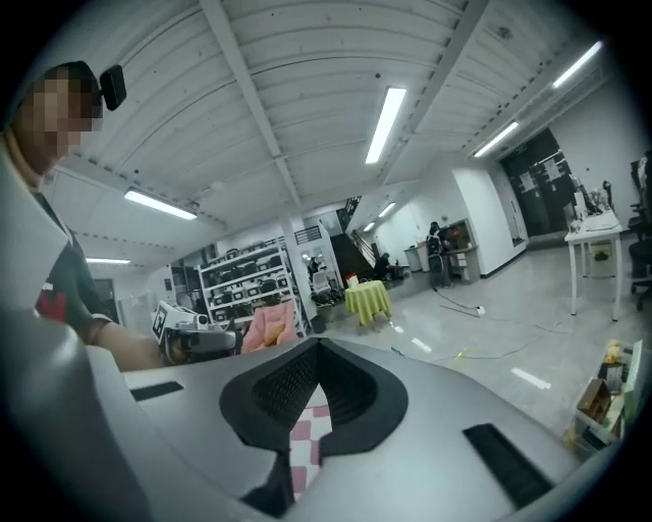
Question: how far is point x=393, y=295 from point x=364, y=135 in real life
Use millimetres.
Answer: 3343 millimetres or so.

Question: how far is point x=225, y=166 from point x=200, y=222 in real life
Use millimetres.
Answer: 1886 millimetres or so.

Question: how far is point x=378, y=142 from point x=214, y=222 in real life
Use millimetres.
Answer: 3564 millimetres or so.

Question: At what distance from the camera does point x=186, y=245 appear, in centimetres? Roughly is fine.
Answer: It's roughly 347 centimetres from the lens.

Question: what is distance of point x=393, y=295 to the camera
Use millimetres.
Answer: I'd estimate 3517 millimetres.

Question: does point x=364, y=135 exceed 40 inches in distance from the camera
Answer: Yes.

